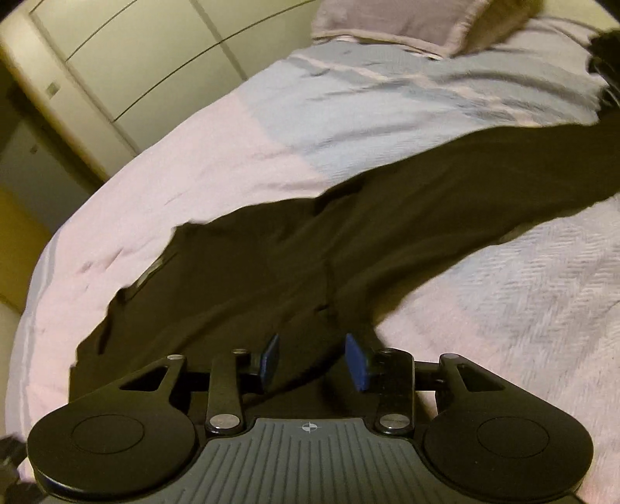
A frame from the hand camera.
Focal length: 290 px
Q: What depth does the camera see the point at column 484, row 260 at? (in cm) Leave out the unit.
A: 13.7
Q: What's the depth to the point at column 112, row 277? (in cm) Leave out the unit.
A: 32.5
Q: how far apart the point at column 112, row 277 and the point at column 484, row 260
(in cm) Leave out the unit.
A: 40.0
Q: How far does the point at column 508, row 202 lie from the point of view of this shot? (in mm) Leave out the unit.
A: 147
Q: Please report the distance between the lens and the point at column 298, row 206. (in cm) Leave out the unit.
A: 23.0
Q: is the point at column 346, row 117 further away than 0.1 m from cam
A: Yes
